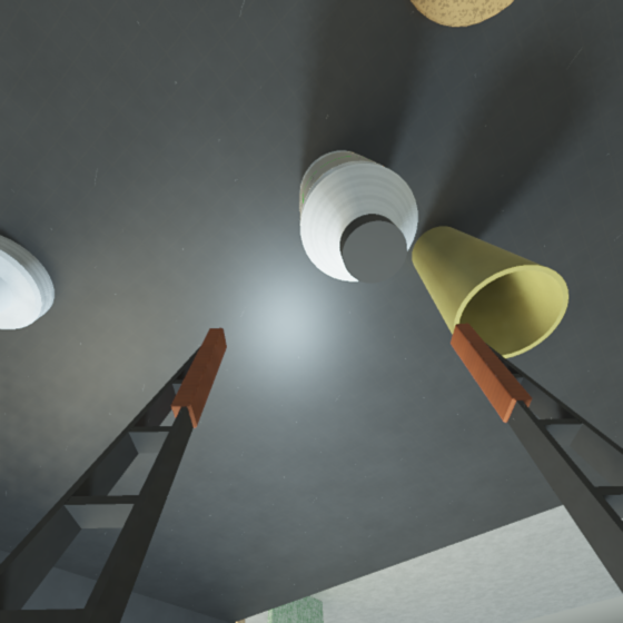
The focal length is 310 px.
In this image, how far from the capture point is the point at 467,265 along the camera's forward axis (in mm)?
199

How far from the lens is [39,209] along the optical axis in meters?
0.256

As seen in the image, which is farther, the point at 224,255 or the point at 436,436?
the point at 436,436

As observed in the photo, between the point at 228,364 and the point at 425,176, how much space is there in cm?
27.0

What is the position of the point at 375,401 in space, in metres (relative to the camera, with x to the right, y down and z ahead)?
(0.080, 0.112, 0.389)

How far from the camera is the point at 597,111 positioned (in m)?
0.236

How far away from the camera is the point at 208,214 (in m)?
0.264

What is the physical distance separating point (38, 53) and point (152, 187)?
99mm

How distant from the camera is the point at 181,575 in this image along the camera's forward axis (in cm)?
62.7

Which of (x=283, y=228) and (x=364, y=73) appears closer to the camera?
(x=364, y=73)

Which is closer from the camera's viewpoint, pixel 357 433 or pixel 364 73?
pixel 364 73

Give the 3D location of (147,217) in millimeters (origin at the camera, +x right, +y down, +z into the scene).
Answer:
(-139, -80, 263)

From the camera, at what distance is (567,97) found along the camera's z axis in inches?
9.07

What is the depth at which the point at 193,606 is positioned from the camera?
71.5 centimetres

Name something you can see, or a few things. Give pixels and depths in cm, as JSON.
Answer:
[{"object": "bottle", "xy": [357, 213], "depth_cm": 15.0}, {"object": "cup", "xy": [498, 305], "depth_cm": 23.6}]

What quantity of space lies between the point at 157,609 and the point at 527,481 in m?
0.802

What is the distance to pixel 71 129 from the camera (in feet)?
0.750

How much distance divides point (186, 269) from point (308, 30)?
205 mm
